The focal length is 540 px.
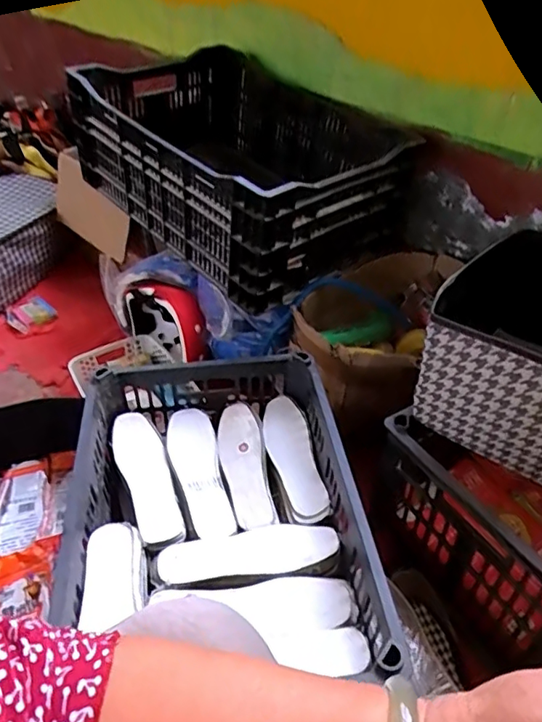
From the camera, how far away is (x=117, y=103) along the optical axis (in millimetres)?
1132

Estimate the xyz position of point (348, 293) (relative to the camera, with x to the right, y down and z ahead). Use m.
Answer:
(0.152, -0.134, 1.072)

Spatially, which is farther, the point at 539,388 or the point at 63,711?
the point at 539,388

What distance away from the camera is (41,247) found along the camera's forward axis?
147.3cm

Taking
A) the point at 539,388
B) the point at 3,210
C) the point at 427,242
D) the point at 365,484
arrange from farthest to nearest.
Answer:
1. the point at 3,210
2. the point at 427,242
3. the point at 365,484
4. the point at 539,388

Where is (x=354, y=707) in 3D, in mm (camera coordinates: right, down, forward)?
(39, 164, 258)

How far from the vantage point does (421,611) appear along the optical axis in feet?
2.598

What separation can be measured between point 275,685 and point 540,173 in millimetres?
928

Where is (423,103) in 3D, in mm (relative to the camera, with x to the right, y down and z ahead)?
(281, -475, 1004)

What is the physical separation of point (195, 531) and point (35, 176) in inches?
56.17

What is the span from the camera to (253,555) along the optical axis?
0.687 metres

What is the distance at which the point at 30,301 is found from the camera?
1.420 meters

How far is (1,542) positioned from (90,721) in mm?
731

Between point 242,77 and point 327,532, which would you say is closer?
point 327,532

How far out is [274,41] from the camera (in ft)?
3.467

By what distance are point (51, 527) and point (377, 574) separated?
57.0cm

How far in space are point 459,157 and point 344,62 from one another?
0.977 feet

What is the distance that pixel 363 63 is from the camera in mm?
1023

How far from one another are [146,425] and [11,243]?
2.549 ft

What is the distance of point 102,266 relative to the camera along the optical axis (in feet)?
4.000

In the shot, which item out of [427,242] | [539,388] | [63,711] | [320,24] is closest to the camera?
[63,711]

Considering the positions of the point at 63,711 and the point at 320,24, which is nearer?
the point at 63,711

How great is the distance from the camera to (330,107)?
1108 millimetres
